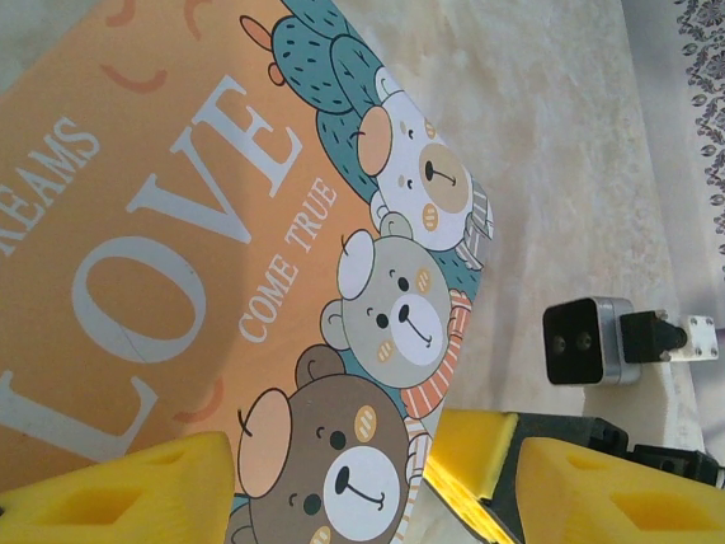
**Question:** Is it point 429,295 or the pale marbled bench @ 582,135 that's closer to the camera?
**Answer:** Point 429,295.

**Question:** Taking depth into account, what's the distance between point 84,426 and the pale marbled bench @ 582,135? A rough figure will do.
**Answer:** 45 centimeters.

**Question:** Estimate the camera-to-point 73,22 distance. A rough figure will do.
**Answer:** 16 centimeters.

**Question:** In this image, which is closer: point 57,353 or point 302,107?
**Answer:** Point 57,353.

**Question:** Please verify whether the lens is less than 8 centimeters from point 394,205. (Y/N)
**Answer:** N.

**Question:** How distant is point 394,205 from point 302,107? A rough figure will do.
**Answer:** 4 centimeters.

